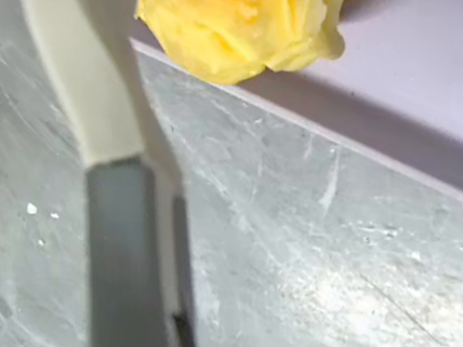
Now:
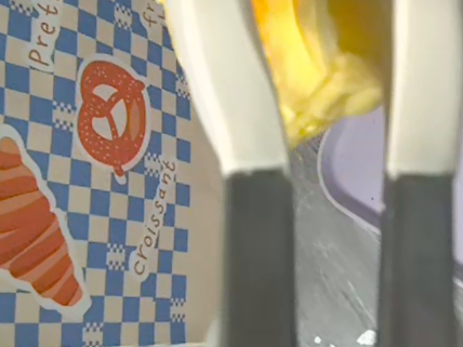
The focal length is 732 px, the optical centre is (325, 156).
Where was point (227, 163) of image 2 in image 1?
moved
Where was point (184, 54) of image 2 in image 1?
moved
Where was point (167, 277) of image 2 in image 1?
out of view
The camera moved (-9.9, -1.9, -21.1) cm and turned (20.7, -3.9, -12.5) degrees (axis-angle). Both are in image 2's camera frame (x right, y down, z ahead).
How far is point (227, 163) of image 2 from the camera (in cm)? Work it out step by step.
Same point in image 1: it moved, so can't triangulate
Depth by eye ≈ 7.4 cm
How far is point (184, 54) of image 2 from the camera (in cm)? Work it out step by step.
Same point in image 1: it moved, so can't triangulate
Depth by eye ≈ 7.8 cm
